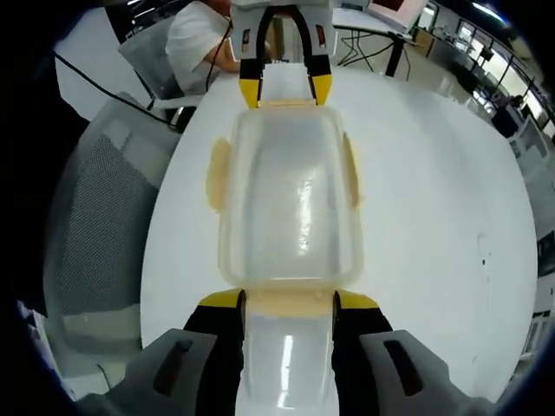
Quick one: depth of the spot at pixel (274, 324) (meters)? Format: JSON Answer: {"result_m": 0.183}
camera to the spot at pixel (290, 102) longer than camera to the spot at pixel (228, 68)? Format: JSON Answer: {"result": false}
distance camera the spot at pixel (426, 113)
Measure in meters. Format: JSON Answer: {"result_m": 0.291}
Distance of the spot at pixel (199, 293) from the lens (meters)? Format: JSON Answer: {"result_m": 0.200}
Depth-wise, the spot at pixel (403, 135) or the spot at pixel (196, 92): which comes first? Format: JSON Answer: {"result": "spot at pixel (403, 135)"}
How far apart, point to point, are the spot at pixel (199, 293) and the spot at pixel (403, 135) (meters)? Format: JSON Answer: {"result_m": 0.412}
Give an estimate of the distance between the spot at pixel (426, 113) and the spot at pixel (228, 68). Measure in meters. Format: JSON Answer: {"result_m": 0.507}
